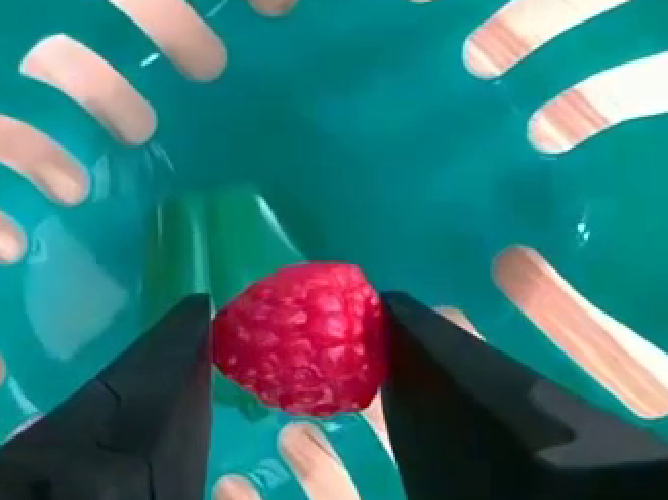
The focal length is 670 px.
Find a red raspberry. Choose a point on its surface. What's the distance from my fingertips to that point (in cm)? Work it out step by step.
Where the fingertips would meet: pixel (304, 322), depth ≈ 10.9 cm
Red raspberry: pixel (298, 330), depth ≈ 9.7 cm
Forward = object depth - fingertip depth = 9.7 - 10.9 = -1.2 cm
Right of the fingertips ≈ -0.2 cm
Down from the fingertips ≈ -0.1 cm
Total distance = √(forward² + right² + down²) = √((-1.2)² + (-0.2)² + (-0.1)²) = 1.2 cm
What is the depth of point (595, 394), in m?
0.186
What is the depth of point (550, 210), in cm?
17.6
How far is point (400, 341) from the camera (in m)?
0.089
